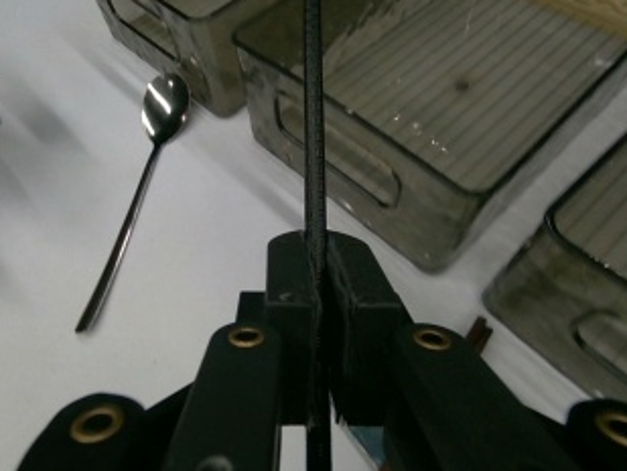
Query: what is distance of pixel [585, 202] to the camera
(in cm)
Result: 26 cm.
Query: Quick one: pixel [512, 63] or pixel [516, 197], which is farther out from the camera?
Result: Pixel [512, 63].
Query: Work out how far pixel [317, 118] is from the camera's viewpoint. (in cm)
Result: 10 cm.
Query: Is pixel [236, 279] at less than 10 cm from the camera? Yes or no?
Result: No.
